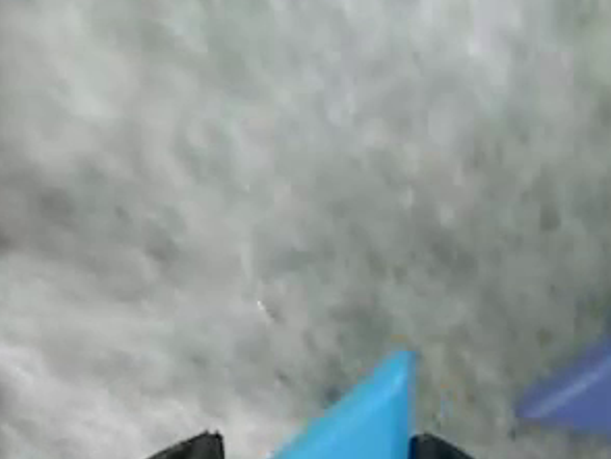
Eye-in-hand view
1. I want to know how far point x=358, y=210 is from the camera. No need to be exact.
Maybe 133 millimetres.
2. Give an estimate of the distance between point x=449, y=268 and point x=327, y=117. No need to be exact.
Estimated: 28 millimetres.
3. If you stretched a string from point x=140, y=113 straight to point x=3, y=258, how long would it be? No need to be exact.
Straight line: 29 millimetres.
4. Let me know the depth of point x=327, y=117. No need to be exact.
Depth: 130 millimetres.
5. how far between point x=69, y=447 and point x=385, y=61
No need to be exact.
Approximately 74 millimetres.
